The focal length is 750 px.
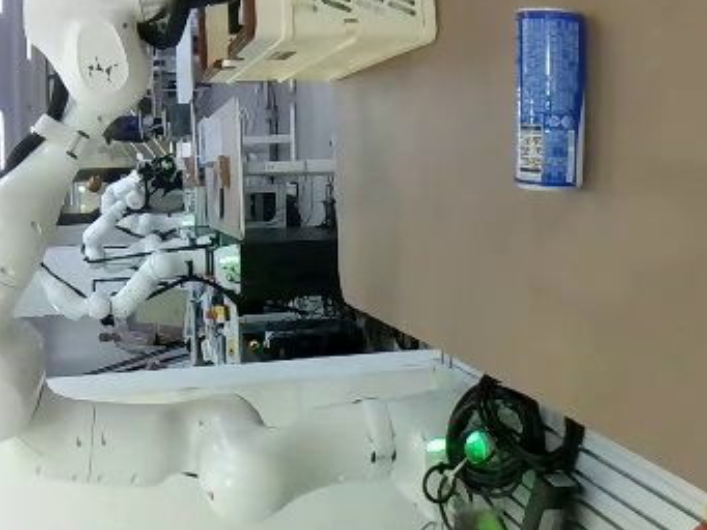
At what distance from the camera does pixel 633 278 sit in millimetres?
505

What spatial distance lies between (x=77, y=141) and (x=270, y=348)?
2.895m

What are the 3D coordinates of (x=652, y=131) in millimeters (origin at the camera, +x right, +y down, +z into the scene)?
(202, -92, 473)

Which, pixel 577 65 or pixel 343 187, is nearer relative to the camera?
pixel 577 65

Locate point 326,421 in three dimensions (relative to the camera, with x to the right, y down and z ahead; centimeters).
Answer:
(-3.4, 21.0, 98.5)

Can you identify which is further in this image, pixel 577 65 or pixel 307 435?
pixel 307 435

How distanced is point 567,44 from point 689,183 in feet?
0.458

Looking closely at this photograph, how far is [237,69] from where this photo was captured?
0.929 metres

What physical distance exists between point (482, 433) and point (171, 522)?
1.304 meters

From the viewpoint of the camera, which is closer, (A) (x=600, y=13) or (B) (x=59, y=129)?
(A) (x=600, y=13)

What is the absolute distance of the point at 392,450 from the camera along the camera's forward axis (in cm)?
97.5

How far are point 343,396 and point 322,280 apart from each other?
1.307m

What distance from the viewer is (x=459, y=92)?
0.744 metres

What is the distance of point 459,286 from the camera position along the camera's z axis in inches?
30.42

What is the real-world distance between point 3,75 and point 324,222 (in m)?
3.456

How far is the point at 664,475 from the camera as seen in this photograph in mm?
652

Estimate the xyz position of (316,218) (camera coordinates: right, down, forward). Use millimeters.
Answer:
(-207, -265, 4202)

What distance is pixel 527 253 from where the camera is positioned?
2.104ft

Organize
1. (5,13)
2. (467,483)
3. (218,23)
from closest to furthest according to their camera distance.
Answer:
1. (467,483)
2. (218,23)
3. (5,13)

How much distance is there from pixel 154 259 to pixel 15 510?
58.21 inches

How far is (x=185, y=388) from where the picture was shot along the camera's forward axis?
194.9 cm

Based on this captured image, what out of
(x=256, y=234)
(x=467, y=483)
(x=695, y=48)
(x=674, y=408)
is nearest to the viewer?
(x=695, y=48)

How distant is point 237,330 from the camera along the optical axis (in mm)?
3076
